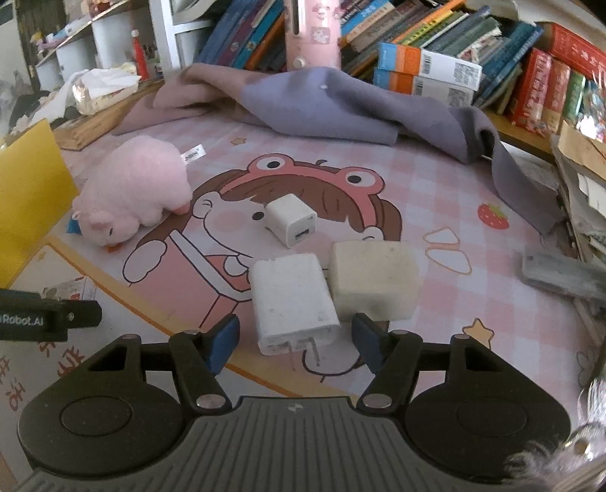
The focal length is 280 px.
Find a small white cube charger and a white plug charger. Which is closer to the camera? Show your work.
Small white cube charger: pixel (292, 221), depth ~ 19.4 cm
White plug charger: pixel (292, 298), depth ~ 14.9 cm
Comparison: 14.9 < 19.4
Closer to the camera: white plug charger
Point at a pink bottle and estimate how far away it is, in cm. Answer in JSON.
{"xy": [311, 34], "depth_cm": 30.6}
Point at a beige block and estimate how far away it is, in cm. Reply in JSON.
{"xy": [375, 279], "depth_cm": 15.2}
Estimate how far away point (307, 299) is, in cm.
14.8
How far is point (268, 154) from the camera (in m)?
0.302
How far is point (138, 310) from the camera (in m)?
0.174
